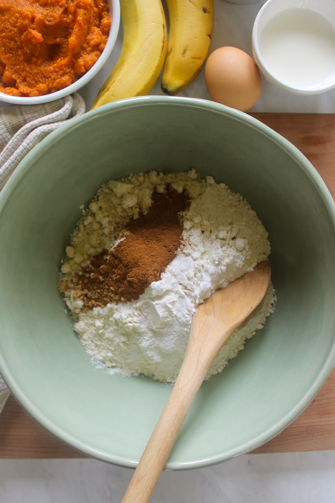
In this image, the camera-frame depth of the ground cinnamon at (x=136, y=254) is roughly 0.344 m.
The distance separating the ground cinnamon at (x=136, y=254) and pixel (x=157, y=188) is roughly 0.064 m.
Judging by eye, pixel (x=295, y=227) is 0.344 m from the camera.
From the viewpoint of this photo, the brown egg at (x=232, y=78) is 0.355 m away.
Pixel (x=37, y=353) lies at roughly 0.331 m from the camera.
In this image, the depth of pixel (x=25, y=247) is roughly 0.334 m.
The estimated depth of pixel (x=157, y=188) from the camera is 0.376 m.
